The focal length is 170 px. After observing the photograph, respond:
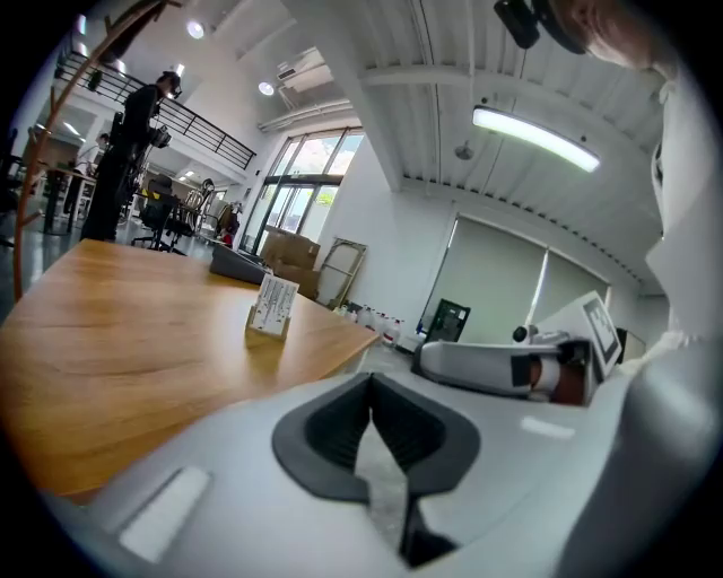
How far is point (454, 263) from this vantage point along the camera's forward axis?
2.617 meters

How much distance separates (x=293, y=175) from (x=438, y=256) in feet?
14.394

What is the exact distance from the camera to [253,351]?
30.0 cm

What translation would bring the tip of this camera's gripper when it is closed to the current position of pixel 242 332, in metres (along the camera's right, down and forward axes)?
(-0.292, 0.047, 0.231)

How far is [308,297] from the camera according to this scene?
2.836 metres

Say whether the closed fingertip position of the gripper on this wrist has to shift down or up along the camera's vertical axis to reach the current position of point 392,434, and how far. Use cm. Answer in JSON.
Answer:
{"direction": "down", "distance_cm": 2.6}

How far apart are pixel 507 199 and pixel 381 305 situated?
108.89 inches

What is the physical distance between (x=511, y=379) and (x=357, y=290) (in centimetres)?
291.8

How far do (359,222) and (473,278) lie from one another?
2.218 meters

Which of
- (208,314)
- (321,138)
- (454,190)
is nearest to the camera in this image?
(208,314)

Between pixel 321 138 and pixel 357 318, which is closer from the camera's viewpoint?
pixel 357 318

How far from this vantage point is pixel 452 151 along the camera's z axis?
173.6cm

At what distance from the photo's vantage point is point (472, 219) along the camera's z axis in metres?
2.506

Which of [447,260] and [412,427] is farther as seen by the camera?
[447,260]

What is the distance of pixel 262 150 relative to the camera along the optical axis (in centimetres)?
441.2

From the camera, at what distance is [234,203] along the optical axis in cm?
437.2

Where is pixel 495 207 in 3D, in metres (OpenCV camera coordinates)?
(2.149, -1.359, 2.252)

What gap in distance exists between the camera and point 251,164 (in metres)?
4.505

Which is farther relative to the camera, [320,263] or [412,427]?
[320,263]

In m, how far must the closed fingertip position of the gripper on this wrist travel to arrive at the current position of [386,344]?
2.699

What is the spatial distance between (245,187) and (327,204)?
135.96 inches

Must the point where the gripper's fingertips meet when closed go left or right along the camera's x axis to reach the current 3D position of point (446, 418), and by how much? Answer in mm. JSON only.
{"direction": "right", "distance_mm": 23}

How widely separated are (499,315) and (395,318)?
1736 mm

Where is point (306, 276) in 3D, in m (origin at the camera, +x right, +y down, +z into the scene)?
(-0.929, -0.213, 2.638)

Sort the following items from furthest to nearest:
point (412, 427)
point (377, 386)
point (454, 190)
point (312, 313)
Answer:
1. point (454, 190)
2. point (312, 313)
3. point (377, 386)
4. point (412, 427)

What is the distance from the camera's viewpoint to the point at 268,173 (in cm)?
444.4

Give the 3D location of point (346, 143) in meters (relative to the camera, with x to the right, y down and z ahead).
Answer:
(-0.476, -3.719, 3.565)
